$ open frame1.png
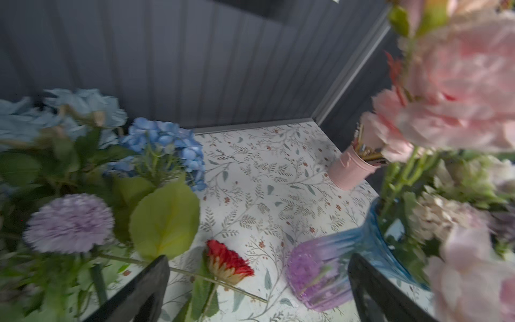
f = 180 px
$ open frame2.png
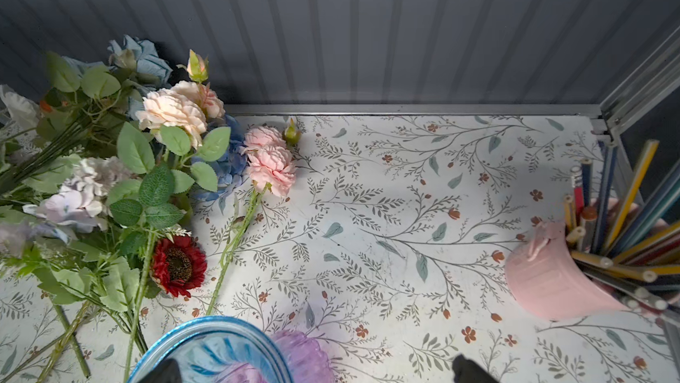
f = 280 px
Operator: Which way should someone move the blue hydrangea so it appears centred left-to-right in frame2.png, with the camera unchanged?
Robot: right
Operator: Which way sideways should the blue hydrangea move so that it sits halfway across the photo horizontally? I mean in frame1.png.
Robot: right
